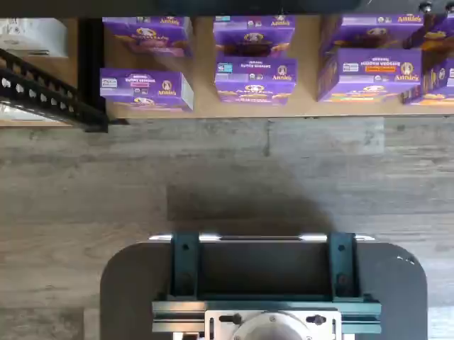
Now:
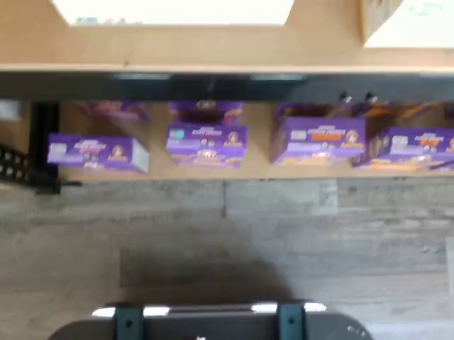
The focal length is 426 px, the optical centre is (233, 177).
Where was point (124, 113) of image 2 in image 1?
[169, 49]
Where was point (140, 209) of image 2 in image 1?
[185, 147]
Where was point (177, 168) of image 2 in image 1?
[222, 106]
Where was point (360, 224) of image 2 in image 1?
[406, 163]
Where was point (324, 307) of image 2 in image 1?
[372, 238]
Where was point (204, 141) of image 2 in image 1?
[252, 75]
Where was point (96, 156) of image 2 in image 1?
[146, 91]
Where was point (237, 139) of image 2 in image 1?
[286, 73]
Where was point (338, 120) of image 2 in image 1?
[392, 51]
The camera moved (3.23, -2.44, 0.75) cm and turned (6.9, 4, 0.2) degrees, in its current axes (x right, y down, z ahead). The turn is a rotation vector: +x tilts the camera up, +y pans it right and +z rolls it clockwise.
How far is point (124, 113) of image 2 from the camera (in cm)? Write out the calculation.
In image 1: (169, 49)
Lens distortion: small
Without the rotation = (169, 49) rotated by (-6.9, -4, -0.2) degrees = (140, 102)
Disparity in x = 140 - 124 = 16 px
Pixels from centre = 140 - 233 = -93 px
Depth = (focal length * move right - pixels from centre * move ahead) / disparity = (426 * 3.23 - (-93) * 0.75) / 16 = (1375.98 - (-69.75)) / 16 = 1445.73 / 16 = 90.4 cm
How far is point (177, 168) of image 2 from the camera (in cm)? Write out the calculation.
In image 1: (222, 106)
Lens distortion: small
Without the rotation = (222, 106) rotated by (-6.9, -4, -0.2) degrees = (192, 158)
Disparity in x = 192 - 177 = 15 px
Pixels from centre = 192 - 233 = -41 px
Depth = (focal length * move right - pixels from centre * move ahead) / disparity = (426 * 3.23 - (-41) * 0.75) / 15 = (1375.98 - (-30.75)) / 15 = 1406.73 / 15 = 93.8 cm
